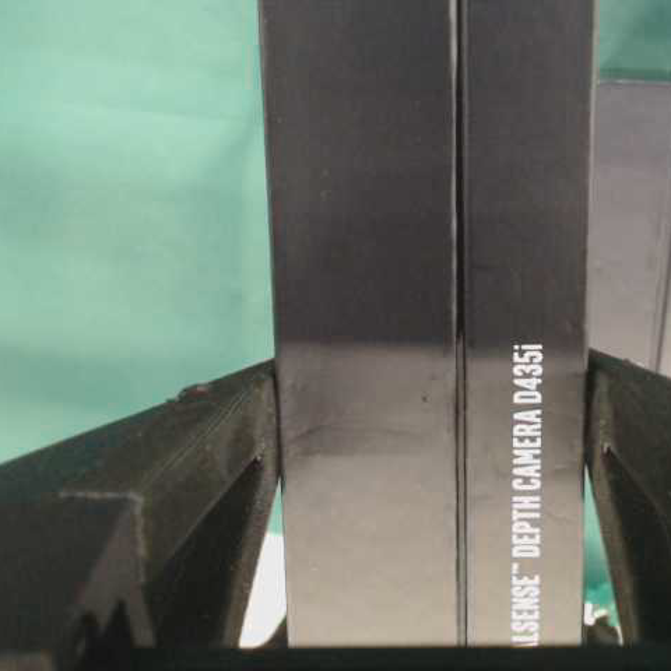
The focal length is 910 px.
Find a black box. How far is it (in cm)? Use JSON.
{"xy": [529, 73], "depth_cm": 11.7}
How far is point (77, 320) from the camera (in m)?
0.49
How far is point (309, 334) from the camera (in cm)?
13.0
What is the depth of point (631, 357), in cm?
35.3
